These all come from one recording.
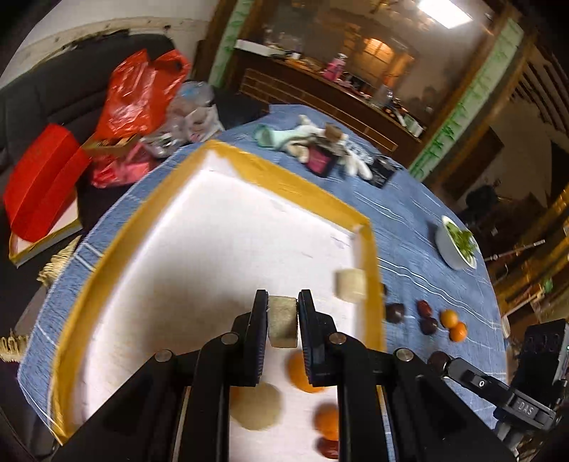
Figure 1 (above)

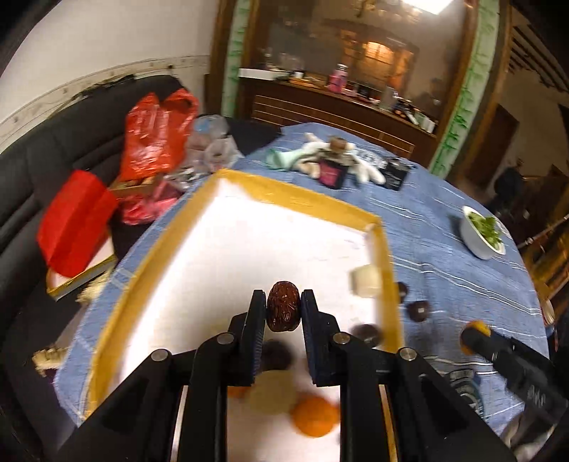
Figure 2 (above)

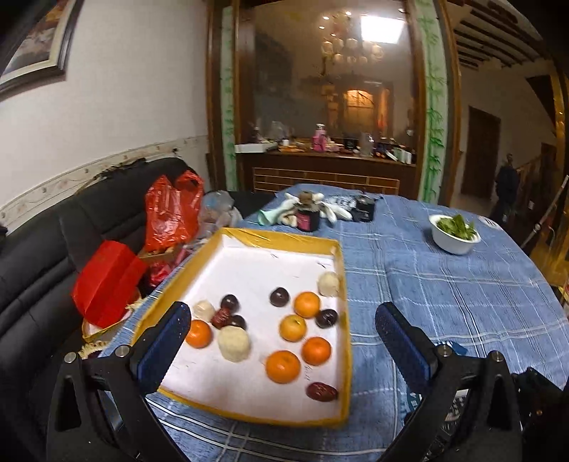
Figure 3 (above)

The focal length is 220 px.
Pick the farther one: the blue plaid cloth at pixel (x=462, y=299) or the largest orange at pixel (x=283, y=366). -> The blue plaid cloth.
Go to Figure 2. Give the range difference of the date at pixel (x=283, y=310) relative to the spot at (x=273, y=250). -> -13.8 centimeters.
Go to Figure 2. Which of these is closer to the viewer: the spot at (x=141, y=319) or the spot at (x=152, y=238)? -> The spot at (x=141, y=319).
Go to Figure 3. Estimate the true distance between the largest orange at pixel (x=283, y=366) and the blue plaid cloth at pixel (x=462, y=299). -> 32.8 centimeters.
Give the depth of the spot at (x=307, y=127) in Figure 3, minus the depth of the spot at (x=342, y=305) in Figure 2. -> 120.5 centimeters.
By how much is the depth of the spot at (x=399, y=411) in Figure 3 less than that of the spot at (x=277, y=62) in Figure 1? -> 73.9 centimeters.
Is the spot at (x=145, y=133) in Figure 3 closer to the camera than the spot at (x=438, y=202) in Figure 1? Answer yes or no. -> No.
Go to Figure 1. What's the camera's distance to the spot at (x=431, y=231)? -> 44.7 centimeters.
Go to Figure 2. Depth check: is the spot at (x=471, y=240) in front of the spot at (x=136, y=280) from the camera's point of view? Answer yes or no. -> No.
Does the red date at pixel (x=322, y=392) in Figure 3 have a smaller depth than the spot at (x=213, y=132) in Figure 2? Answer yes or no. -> Yes.
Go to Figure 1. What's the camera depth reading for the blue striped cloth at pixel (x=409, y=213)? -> 44.0 centimeters.
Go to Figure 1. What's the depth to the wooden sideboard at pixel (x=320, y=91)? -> 95.1 centimeters.
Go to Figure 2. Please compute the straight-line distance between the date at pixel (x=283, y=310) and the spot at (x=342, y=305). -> 12.8 centimeters.
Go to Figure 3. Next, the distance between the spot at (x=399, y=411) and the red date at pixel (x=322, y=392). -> 8.6 centimeters.
